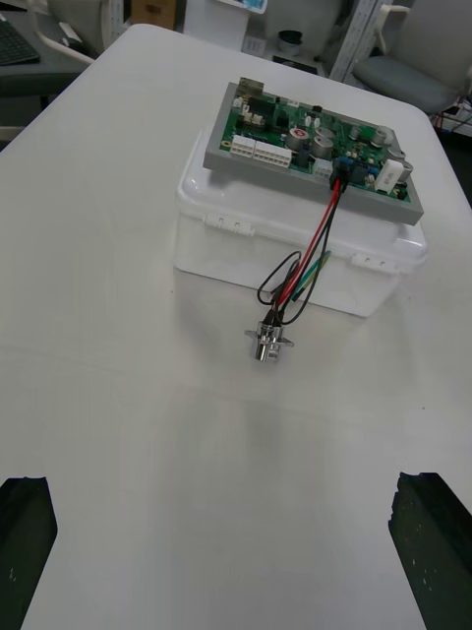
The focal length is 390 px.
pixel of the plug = (x=343, y=175)
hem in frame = no
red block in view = no
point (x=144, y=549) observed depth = 259 millimeters
